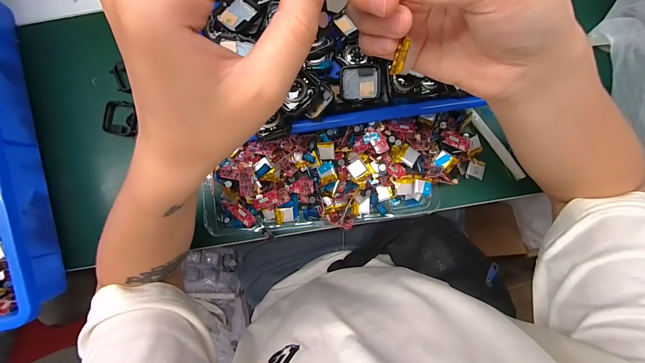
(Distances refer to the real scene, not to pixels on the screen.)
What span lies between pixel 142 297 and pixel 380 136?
26.3cm

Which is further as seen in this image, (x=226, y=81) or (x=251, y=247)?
(x=251, y=247)

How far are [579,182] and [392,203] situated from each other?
16.7 centimetres

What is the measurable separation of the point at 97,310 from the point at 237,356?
12.8 centimetres

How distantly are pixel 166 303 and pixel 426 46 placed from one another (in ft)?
0.907

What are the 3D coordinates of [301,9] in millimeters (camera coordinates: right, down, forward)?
(-8, -66, 111)

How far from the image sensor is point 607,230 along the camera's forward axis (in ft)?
0.765

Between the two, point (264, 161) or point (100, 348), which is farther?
point (264, 161)

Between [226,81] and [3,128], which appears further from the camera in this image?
[3,128]

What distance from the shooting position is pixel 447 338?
0.793 ft

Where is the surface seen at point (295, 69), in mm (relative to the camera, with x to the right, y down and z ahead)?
(-12, -47, 122)

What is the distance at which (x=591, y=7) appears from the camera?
0.342 metres

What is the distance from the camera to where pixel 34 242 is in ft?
1.006

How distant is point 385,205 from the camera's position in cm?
32.6

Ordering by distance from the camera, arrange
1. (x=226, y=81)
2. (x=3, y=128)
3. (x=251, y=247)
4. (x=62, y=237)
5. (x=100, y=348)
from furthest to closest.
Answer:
(x=251, y=247) → (x=62, y=237) → (x=3, y=128) → (x=100, y=348) → (x=226, y=81)

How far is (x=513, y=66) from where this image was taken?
0.158 m

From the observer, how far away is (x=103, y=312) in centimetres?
24.1

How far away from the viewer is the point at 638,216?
22.8cm

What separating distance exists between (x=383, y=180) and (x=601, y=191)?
18.7cm

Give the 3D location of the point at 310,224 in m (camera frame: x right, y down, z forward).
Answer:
(-0.013, 0.048, 0.327)

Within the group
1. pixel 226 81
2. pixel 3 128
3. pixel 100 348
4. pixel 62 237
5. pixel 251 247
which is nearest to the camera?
pixel 226 81

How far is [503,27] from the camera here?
5.20 inches

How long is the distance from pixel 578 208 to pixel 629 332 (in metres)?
0.108
